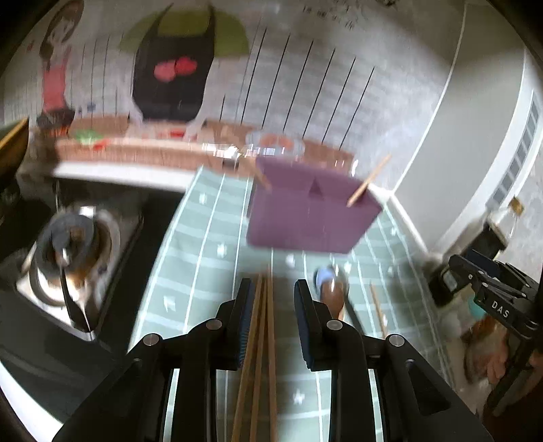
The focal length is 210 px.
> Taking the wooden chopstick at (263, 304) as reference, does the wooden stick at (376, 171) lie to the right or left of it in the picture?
Right.
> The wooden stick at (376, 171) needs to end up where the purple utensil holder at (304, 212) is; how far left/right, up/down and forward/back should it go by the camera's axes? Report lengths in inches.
5.5 inches to the left, 3.1 inches down, 2.2 inches back.
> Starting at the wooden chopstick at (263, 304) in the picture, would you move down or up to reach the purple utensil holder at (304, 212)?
Up.
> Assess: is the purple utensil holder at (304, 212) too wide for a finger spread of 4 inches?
Yes.
